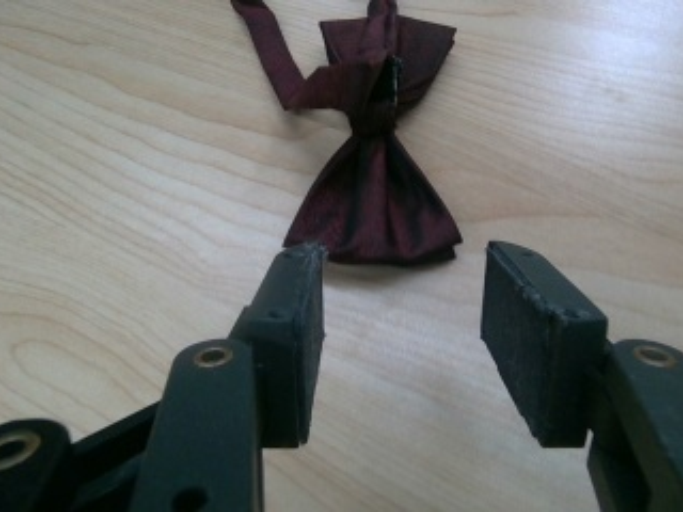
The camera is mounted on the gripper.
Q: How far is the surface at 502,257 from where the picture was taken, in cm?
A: around 9.6 cm
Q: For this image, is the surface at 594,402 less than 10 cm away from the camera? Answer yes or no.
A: yes
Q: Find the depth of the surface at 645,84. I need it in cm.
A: around 18.7 cm
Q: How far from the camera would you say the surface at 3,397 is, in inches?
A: around 6.3 in
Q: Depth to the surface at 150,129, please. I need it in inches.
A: around 8.1 in
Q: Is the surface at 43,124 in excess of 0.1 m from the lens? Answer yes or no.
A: yes
